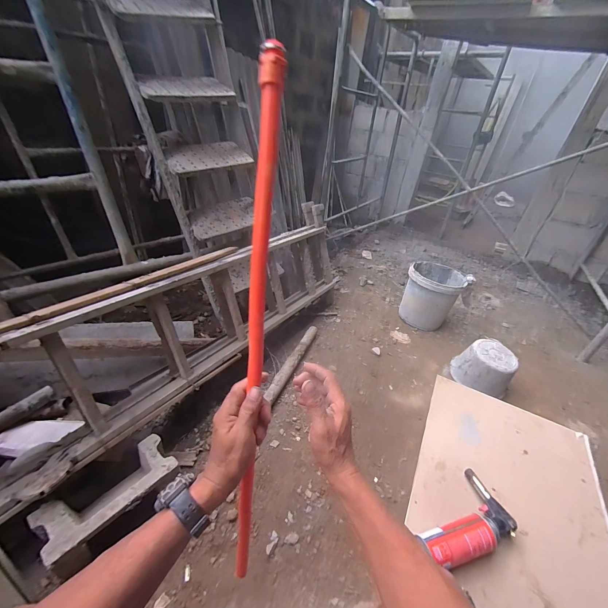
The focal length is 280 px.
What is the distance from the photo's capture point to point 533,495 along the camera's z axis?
73.4 cm

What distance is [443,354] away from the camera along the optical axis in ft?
4.777

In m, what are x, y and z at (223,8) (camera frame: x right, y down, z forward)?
(-0.466, -1.704, 1.645)

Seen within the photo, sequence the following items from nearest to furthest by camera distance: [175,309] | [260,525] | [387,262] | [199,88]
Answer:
[260,525] < [199,88] < [175,309] < [387,262]

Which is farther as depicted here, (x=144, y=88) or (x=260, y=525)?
(x=144, y=88)

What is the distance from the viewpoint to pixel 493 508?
2.186 feet

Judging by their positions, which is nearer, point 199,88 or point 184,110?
point 199,88

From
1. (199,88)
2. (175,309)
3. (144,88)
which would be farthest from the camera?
(175,309)

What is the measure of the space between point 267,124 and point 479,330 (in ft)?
5.810

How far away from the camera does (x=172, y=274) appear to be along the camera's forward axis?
0.993 metres

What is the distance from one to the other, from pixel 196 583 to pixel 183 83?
1.705 m

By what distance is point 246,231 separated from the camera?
1589 mm

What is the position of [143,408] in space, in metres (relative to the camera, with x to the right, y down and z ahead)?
(-0.496, 0.323, 0.878)

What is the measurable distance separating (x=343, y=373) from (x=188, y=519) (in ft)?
3.363

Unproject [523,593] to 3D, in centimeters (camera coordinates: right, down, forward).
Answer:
(44.8, 59.1, 58.1)

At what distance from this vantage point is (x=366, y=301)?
1.861 meters

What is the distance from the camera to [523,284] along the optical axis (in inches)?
89.28

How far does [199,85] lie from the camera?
121.5 centimetres

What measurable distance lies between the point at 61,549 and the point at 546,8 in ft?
8.514

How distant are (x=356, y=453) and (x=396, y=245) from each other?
2.045 metres

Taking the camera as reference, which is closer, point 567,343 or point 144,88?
point 144,88

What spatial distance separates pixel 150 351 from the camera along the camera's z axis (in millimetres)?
1105

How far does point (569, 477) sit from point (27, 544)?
1.452m
